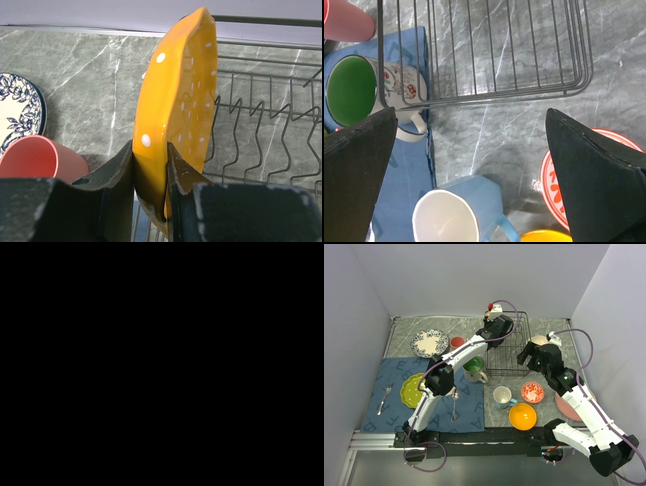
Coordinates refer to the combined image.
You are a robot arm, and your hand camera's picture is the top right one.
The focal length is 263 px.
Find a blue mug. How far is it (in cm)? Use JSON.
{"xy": [454, 218], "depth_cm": 31.7}
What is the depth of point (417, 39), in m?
0.45
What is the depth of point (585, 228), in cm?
9.5
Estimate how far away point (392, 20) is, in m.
0.48
